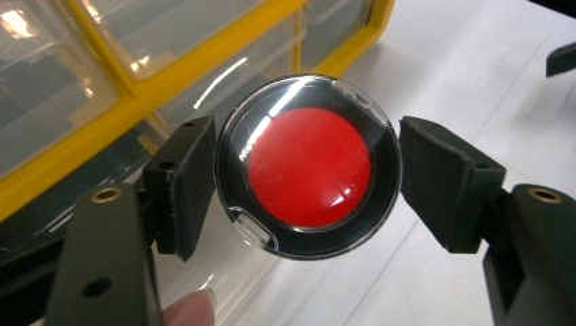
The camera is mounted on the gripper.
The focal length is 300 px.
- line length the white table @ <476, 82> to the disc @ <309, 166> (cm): 30.8
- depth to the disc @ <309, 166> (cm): 9.0
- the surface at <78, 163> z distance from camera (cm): 13.8
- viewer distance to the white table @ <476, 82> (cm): 31.2
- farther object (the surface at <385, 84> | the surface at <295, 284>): surface at <385, 84>
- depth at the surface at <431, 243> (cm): 23.0
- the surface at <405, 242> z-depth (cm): 23.1
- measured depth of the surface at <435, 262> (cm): 22.3
